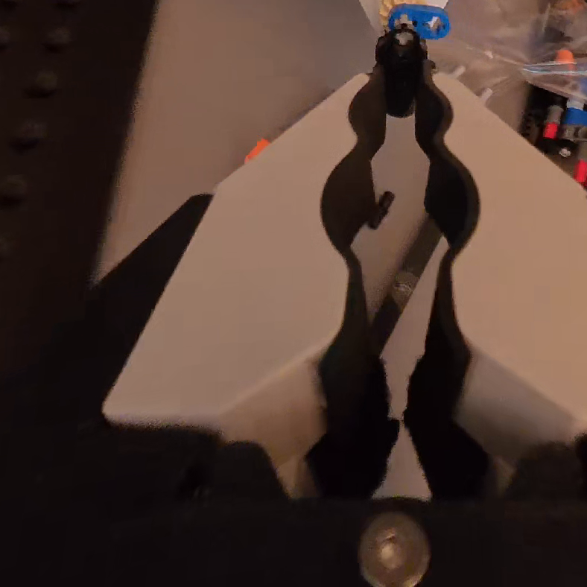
<question>How much distance separates the camera from point (253, 69) (cm)? Tell me briefly.</question>
<answer>Along the camera's viewing axis, point (253, 69) is 25.8 cm out.</answer>
<question>How much distance separates the camera from point (149, 405) (cm)? Tell me briefly.</question>
<answer>Along the camera's viewing axis, point (149, 405) is 7.3 cm out.</answer>
<question>How much distance separates the camera from point (35, 54) (cm)? Tell me briefly.</question>
<answer>Along the camera's viewing axis, point (35, 54) is 24.0 cm out.</answer>
<question>How much distance separates the camera from point (497, 148) (cm)? Tell me briefly.</question>
<answer>Along the camera's viewing axis, point (497, 148) is 9.7 cm out.</answer>
